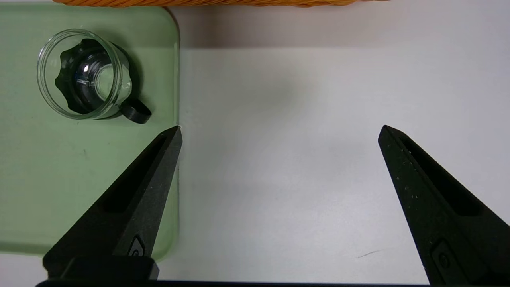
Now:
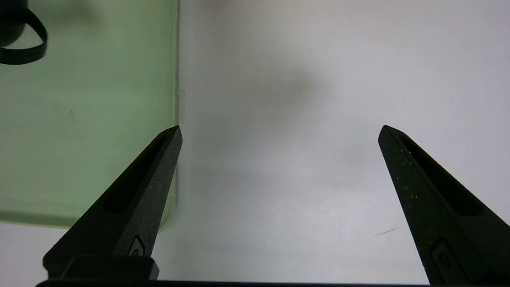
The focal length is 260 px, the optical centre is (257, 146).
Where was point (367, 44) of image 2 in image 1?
[341, 89]
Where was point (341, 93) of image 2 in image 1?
[321, 131]
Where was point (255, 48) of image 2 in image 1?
[245, 94]
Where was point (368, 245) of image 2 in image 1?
[352, 266]
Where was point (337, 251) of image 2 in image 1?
[324, 273]
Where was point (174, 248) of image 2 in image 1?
[176, 274]
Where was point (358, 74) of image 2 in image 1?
[335, 115]
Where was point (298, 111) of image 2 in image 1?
[284, 147]
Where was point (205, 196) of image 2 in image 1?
[203, 225]
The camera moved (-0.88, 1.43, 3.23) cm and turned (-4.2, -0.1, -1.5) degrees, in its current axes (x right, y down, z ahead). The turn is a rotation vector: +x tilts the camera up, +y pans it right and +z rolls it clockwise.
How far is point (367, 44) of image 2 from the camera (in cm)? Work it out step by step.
Same point in image 1: (341, 89)
Lens distortion: small
Without the rotation = (341, 89) rotated by (4.2, 0.1, 1.5) degrees = (345, 71)
Shift in y = 71 − 44 = 27 px
Pixels from centre = 71 − 146 = -75 px
Depth = (focal length × move down − pixels from centre × move ahead) / shift = (260 × 1.43 − (-75) × 3.23) / 27 = (371.8 − (-242.25)) / 27 = 614.05 / 27 = 22.7 cm
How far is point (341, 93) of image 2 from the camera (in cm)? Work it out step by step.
Same point in image 1: (321, 131)
Lens distortion: small
Without the rotation = (321, 131) rotated by (4.2, 0.1, 1.5) degrees = (323, 113)
Shift in y = 113 − 93 = 20 px
Pixels from centre = 113 − 146 = -33 px
Depth = (focal length × move down − pixels from centre × move ahead) / shift = (260 × 1.43 − (-33) × 3.23) / 20 = (371.8 − (-106.59)) / 20 = 478.39 / 20 = 23.9 cm
